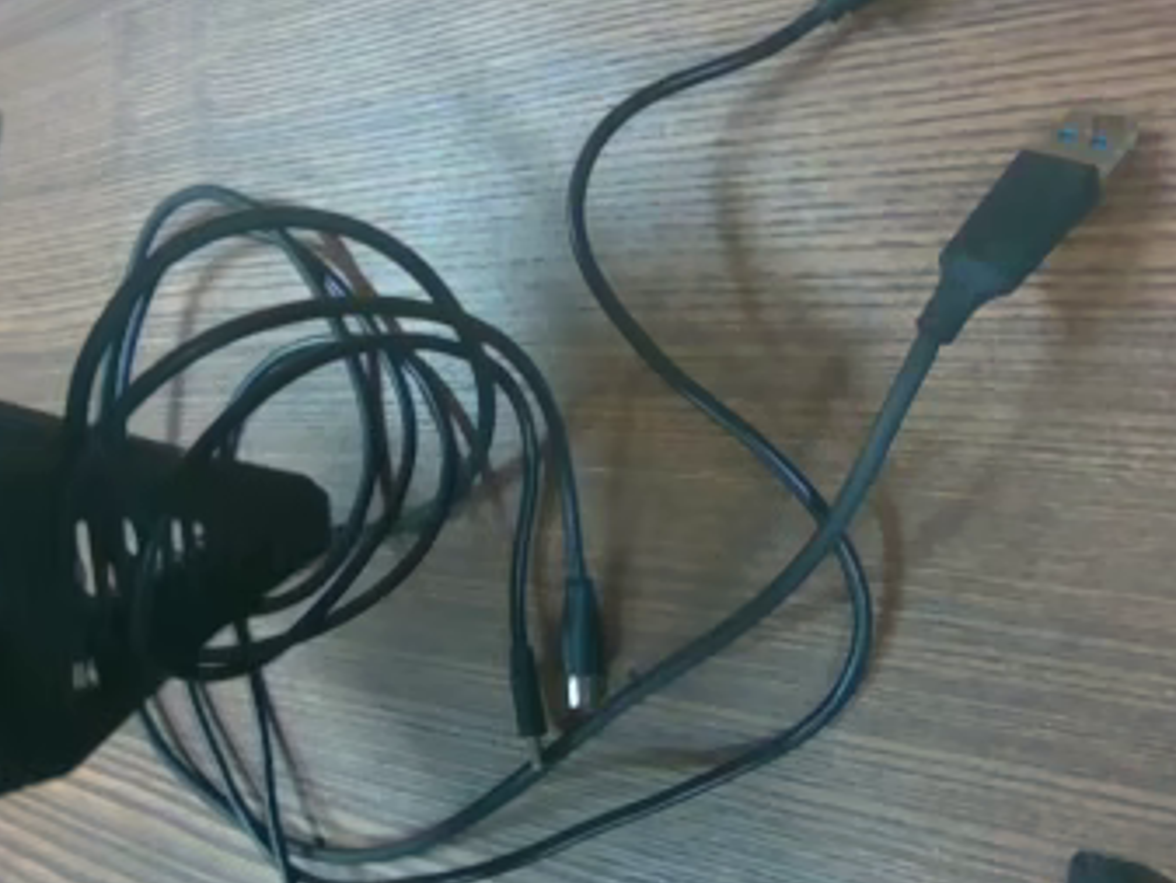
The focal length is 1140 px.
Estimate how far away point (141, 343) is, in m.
0.34
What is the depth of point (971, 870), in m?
0.21
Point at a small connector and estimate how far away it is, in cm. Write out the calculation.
Location: (1041, 200)
Edges: (922, 323), (1118, 114)
Size in the image = √((1118 - 922)² + (323 - 114)²) = 287 px
Actual size ≈ 4.9 cm
Distance = focal length · actual size / size in the image = 1140 · 4.9 / 287 = 19.5 cm
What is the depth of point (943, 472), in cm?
21.0
